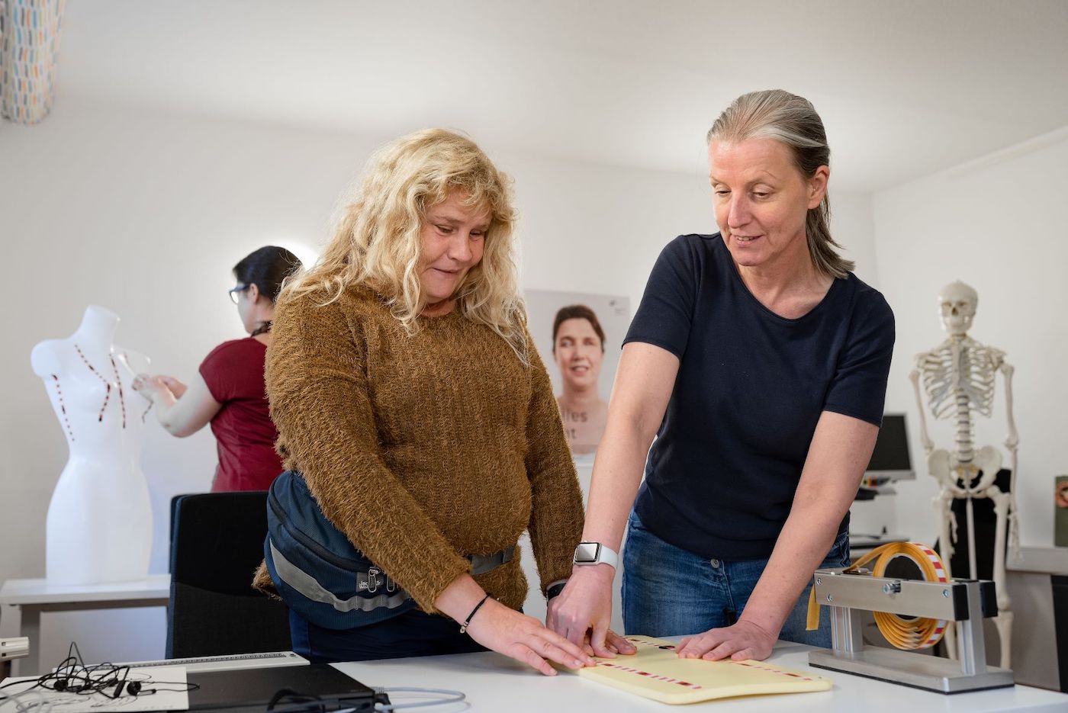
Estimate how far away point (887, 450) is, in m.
5.398
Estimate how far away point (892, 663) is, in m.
1.130
